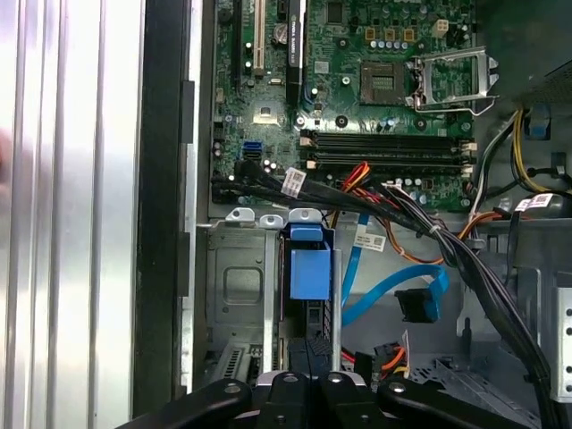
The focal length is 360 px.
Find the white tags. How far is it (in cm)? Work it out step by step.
Pixel: (294, 183)
Edge pixels: (288, 195), (297, 169)
Apparent size = √((297 − 288)² + (195 − 169)²) = 28 px
Actual size ≈ 2.1 cm
Depth = focal length × actual size / apparent size = 360 × 2.1 / 28 = 27.0 cm
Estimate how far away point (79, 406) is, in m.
0.342
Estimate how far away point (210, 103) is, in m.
0.325
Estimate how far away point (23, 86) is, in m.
0.346
